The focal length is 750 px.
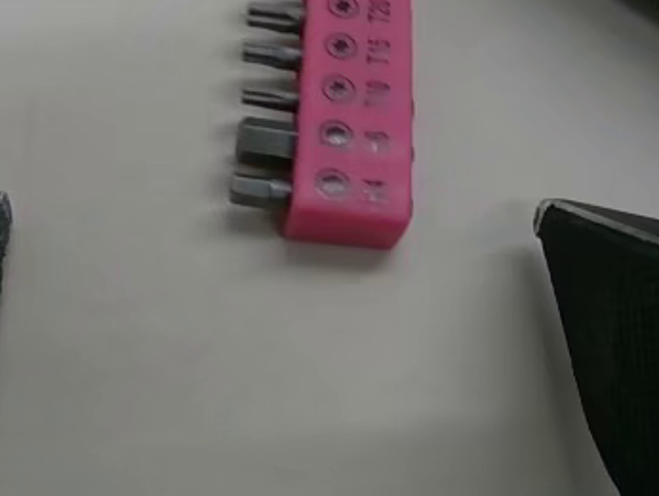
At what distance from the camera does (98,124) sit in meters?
0.10

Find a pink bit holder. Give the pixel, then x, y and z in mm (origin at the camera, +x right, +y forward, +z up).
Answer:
(332, 82), at (0, 103, 23)

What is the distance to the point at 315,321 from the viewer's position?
0.10 m

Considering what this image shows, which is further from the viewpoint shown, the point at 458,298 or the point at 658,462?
the point at 458,298

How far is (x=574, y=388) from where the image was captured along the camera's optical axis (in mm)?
101

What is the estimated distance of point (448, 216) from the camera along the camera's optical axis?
0.11m

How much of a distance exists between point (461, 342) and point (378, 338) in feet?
0.04

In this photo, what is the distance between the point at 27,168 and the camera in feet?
0.33

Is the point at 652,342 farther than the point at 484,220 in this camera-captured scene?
No

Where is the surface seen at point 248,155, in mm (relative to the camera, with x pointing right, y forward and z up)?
(-11, 102, 13)

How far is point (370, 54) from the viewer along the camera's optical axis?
106mm

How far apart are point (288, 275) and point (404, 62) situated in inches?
1.35

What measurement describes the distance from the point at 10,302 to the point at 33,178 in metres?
0.02

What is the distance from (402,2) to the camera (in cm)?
11.1

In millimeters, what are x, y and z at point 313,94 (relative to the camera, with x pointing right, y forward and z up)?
(-3, 102, 21)

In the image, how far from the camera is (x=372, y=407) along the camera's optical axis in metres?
0.10

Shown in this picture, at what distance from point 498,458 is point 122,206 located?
59 mm
